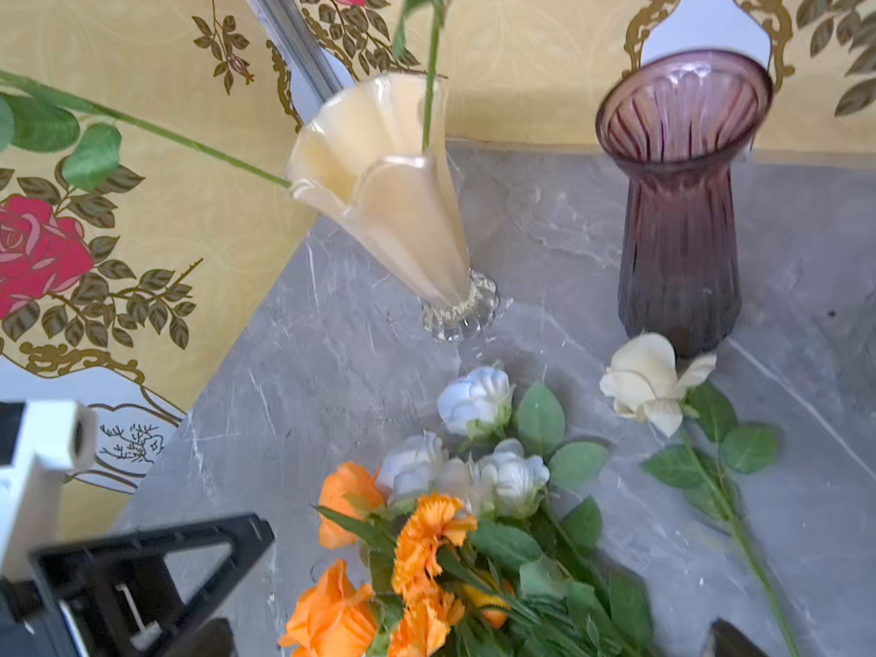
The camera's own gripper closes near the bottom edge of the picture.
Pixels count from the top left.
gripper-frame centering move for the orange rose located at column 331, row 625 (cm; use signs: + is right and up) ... -8.2, -18.3
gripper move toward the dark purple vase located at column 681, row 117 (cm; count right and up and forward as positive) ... 14.5, 8.4, 29.8
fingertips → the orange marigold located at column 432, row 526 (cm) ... 23.4
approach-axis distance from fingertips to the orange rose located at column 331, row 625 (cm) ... 14.2
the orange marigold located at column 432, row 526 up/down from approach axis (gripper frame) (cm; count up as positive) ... -14.4
